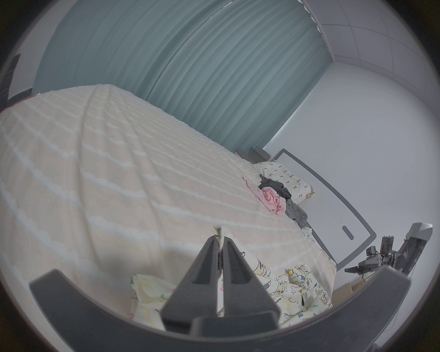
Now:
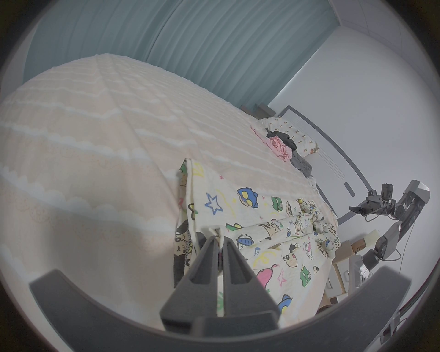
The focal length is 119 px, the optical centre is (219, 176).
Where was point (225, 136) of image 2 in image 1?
[206, 205]
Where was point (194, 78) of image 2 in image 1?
[192, 121]
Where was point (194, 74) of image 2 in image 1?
[192, 116]
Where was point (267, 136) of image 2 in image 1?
[260, 186]
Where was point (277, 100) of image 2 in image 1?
[272, 144]
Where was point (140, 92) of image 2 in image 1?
[117, 149]
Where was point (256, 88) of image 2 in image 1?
[252, 131]
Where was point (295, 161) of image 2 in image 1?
[289, 210]
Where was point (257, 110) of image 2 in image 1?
[252, 153]
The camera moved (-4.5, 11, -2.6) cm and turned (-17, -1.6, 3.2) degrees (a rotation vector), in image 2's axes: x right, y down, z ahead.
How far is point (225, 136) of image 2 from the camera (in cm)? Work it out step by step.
Match in image 1: (206, 205)
Lens distortion: small
With the camera's turn undone = (206, 205) rotated by (17, 1.6, -3.2) degrees = (210, 170)
Disparity in y = 170 − 136 = 34 px
Pixels from centre = 170 − 176 = -6 px
Depth = (focal length × move down − pixels from centre × move ahead) ÷ disparity = (119 × 11 − (-6) × (-2.6)) ÷ 34 = (1309 − 15.6) ÷ 34 = 1293.4 ÷ 34 = 38.0 cm
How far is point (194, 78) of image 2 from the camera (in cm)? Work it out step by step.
Match in image 1: (192, 121)
Lens distortion: too large to triangulate
Depth ≈ 102.2 cm
